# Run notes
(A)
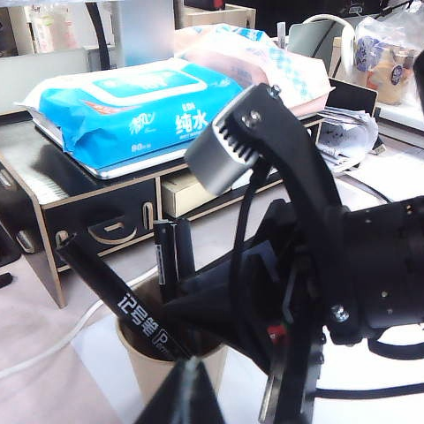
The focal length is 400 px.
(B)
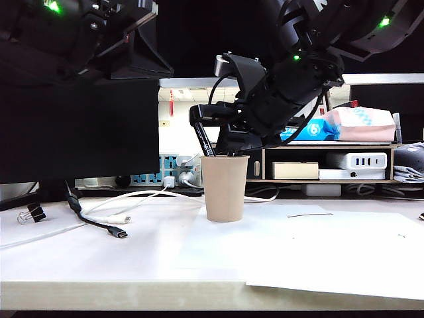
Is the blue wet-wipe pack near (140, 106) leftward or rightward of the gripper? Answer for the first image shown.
left
